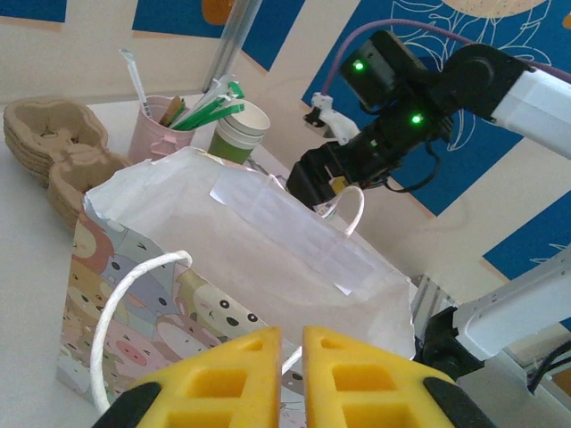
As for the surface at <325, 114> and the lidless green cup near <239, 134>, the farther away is the lidless green cup near <239, 134>.
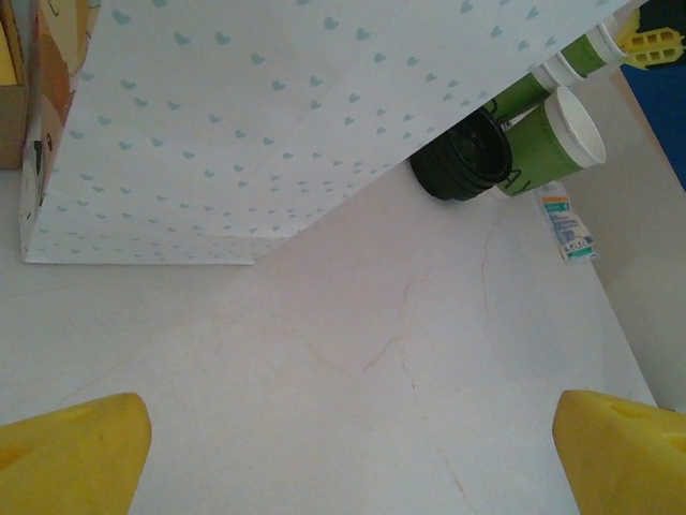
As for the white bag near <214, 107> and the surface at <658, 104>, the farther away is the surface at <658, 104>.
